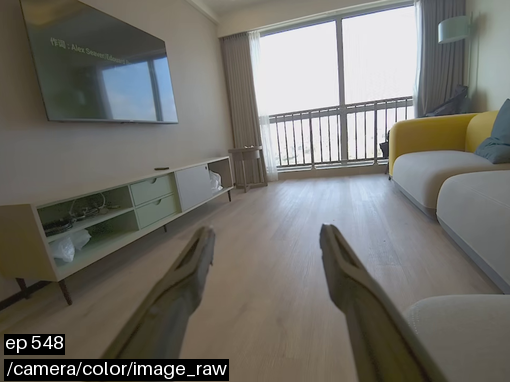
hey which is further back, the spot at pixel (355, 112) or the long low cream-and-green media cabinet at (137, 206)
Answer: spot at pixel (355, 112)
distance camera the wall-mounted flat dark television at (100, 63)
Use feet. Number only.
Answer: 5
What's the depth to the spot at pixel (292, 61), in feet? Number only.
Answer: 11
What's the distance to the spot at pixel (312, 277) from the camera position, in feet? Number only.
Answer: 4
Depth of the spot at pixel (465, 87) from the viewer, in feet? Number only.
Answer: 8
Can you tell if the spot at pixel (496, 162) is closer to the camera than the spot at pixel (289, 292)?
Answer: No
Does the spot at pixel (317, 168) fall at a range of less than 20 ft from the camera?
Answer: Yes
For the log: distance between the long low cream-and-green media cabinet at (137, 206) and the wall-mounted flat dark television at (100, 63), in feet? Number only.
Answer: 3
